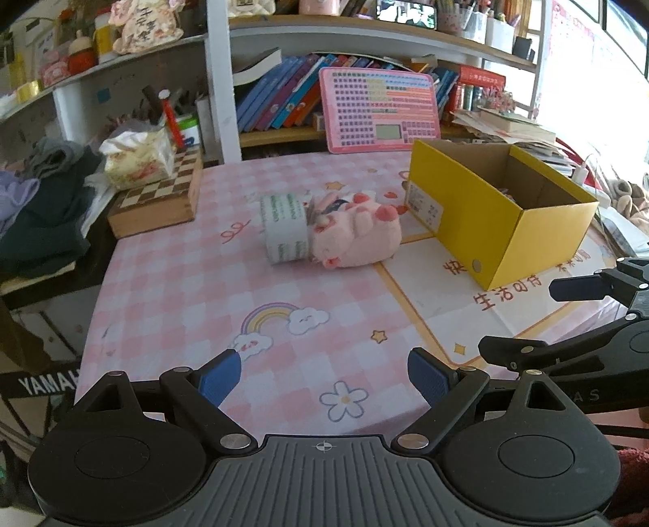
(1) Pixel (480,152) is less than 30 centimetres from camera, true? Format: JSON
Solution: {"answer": false}
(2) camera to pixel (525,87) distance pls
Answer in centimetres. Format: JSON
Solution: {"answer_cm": 85.5}
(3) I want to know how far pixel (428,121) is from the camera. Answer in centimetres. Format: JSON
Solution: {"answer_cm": 68.2}
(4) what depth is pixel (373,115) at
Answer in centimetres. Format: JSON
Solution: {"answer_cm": 64.1}
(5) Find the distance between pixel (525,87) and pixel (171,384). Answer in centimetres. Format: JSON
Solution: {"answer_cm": 143.5}
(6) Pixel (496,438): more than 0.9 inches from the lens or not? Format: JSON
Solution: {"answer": true}
